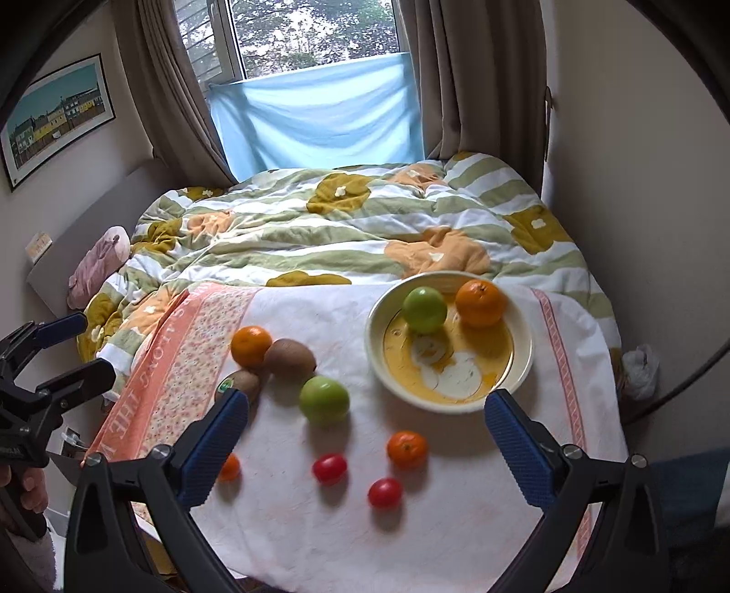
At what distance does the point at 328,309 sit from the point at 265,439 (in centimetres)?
19.8

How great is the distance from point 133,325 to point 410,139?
1.475 meters

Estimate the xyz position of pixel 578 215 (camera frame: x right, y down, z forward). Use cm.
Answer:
(85.8, -39.1, 83.5)

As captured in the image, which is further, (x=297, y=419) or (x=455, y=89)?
(x=455, y=89)

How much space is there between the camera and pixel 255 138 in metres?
1.277

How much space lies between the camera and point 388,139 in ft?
4.117

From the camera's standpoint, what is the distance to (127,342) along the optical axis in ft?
2.089

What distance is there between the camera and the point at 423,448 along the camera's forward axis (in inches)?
9.09

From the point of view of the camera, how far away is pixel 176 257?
3.029ft

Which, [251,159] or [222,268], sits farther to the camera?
[251,159]

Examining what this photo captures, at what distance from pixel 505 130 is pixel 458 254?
0.836 m

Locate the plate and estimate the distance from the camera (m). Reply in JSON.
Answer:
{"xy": [520, 365], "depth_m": 0.270}

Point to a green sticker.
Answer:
[227,385]

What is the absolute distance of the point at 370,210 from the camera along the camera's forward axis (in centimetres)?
83.6

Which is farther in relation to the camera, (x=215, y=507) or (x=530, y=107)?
(x=530, y=107)

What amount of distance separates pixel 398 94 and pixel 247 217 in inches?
37.34

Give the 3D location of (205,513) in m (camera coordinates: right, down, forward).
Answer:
(-0.181, 0.227, 0.214)

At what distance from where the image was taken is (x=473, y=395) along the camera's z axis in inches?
10.82

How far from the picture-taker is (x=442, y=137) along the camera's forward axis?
1.018m

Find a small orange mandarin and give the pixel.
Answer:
[230, 467]

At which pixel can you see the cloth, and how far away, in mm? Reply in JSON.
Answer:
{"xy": [456, 524], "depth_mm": 194}
